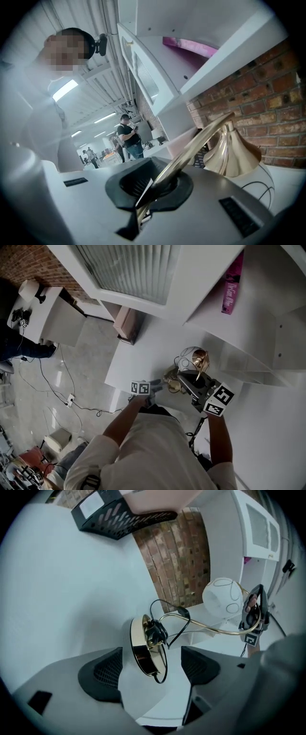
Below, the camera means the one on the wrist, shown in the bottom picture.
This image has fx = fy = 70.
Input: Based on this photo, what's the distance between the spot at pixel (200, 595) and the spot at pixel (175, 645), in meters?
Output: 0.537
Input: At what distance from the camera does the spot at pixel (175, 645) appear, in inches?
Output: 25.4
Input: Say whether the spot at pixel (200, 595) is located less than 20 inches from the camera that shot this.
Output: No
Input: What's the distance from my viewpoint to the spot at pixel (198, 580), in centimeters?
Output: 51.4
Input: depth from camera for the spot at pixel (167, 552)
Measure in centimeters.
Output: 38.8
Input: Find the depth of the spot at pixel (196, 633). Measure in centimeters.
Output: 65.2
